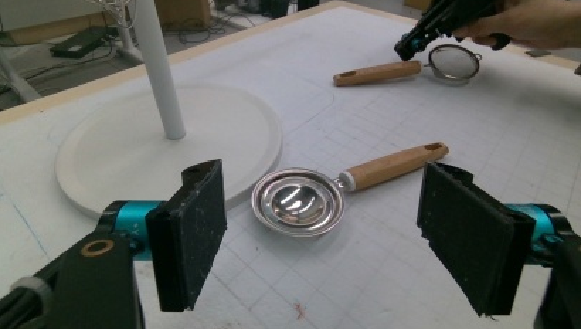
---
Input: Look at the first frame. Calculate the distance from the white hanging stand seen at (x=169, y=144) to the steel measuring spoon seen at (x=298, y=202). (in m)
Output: 0.141
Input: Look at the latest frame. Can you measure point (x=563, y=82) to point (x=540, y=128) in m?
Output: 0.157
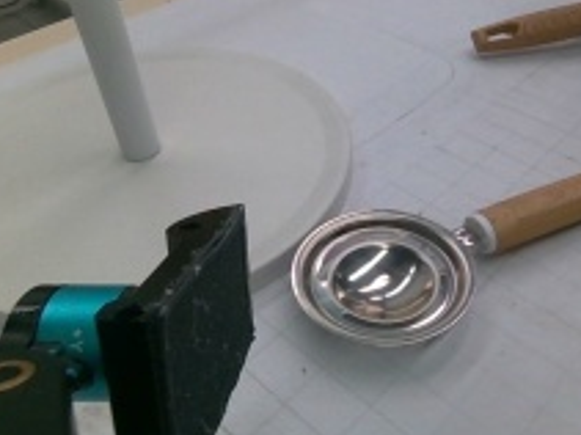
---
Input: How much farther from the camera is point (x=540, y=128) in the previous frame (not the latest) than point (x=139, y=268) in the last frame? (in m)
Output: 0.097
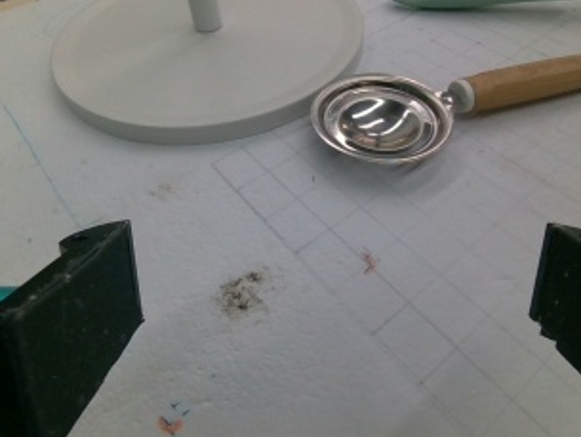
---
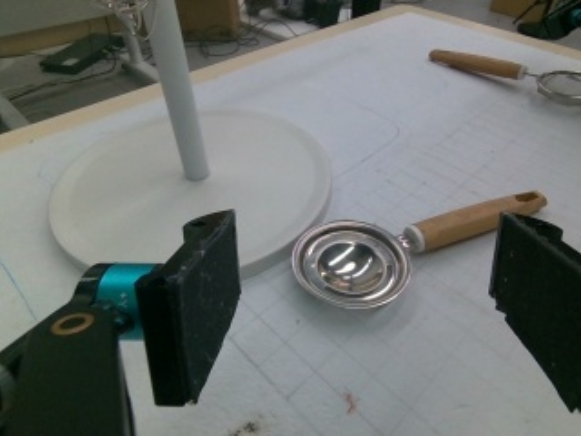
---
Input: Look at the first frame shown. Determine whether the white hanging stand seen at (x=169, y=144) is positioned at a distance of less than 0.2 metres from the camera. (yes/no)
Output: no
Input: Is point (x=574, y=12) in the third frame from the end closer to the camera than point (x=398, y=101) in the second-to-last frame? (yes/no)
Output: no
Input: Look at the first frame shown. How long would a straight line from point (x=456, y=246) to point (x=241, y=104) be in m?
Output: 0.298
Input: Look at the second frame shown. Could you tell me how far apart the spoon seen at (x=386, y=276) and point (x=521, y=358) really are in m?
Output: 0.061
